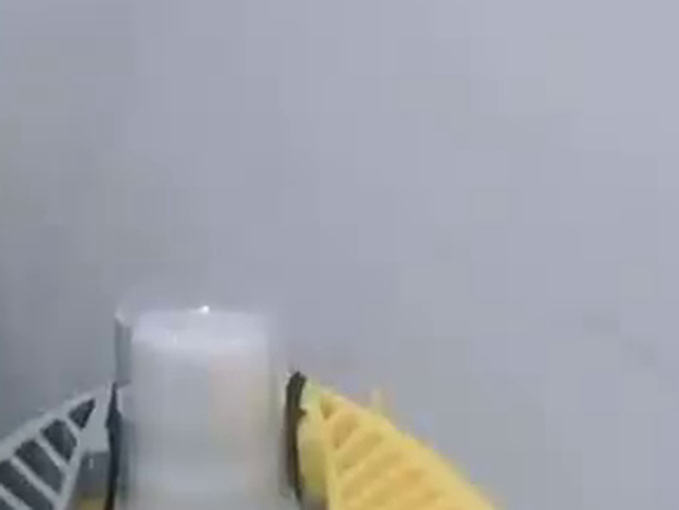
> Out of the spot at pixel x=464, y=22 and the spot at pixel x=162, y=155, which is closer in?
The spot at pixel x=464, y=22 sits closer.
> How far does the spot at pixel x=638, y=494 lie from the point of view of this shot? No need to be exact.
It's roughly 0.85 m from the lens.
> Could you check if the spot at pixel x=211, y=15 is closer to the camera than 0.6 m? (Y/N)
N
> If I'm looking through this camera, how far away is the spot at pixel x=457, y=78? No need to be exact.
Its depth is about 1.08 m.
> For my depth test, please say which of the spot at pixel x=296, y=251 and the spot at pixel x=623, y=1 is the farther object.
That's the spot at pixel x=296, y=251.
